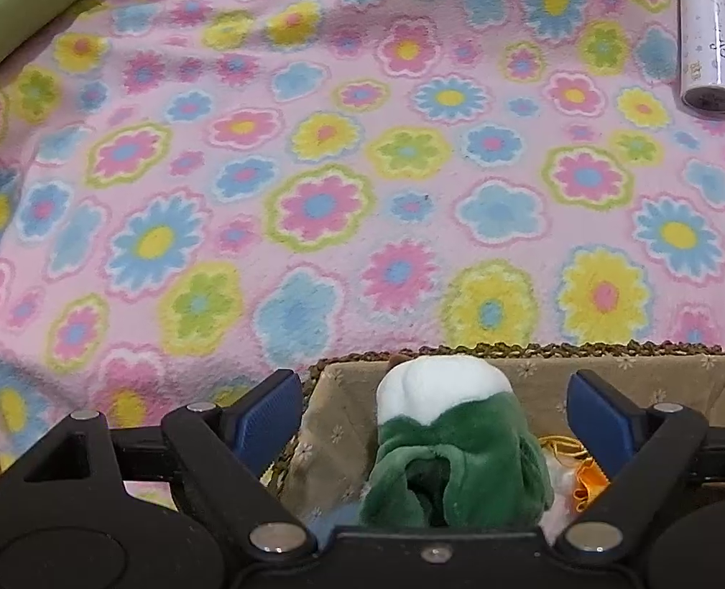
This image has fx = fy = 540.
- Estimate the camera's range to the lined woven basket at x=577, y=350.
- 25cm, roughly.
- The pink flowered blanket at x=433, y=109 — depth?
- Roughly 42cm from the viewpoint.
- For this image, determine the depth of the spot at x=362, y=347.
- Approximately 27cm.
- Which is at a greater distance from the camera, the spot at x=331, y=251 or the spot at x=593, y=161?
- The spot at x=593, y=161 is more distant.
- is the spot at x=588, y=251 more distant from the lens than the spot at x=494, y=57
(Y/N)
- N
- I'd like the distance from the camera to the spot at x=259, y=285.
- I'd say 30cm.
